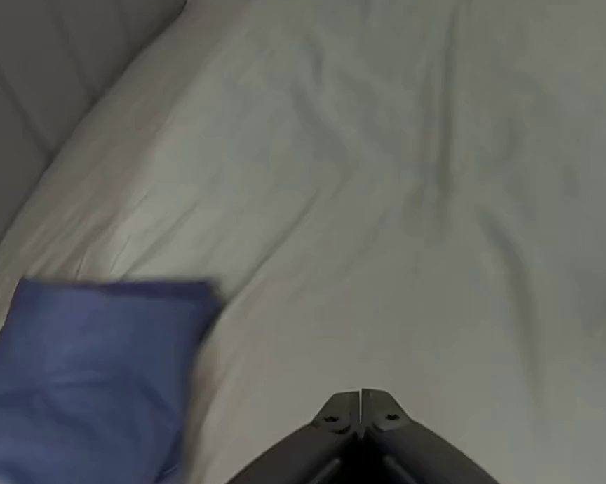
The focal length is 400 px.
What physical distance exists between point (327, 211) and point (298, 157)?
0.287 feet

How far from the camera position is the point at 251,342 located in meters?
0.31

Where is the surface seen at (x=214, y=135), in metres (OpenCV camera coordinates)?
(-0.111, -0.131, 0.479)

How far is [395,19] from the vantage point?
59.5cm

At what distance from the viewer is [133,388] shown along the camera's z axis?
0.903ft

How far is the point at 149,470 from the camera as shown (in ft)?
0.79

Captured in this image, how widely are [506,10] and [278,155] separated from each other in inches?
20.86

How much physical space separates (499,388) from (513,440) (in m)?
0.04

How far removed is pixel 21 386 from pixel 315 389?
0.846ft

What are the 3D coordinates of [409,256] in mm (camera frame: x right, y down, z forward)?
(88, 13, 325)

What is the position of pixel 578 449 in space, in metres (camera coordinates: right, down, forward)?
(0.183, 0.146, 0.204)

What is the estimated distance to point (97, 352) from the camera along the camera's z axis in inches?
11.60

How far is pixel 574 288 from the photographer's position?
0.27 meters

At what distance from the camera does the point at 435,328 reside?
0.931 feet

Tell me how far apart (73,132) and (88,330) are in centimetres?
42.0

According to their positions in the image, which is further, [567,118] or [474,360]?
[567,118]

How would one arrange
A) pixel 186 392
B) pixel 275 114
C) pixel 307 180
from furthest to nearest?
pixel 275 114, pixel 307 180, pixel 186 392

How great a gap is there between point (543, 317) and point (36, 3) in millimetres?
750

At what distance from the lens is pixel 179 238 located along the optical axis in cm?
39.0

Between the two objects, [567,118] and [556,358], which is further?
[567,118]

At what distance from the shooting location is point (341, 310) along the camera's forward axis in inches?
12.18

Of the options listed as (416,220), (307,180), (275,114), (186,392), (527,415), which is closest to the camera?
(527,415)

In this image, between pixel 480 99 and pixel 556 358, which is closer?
pixel 556 358
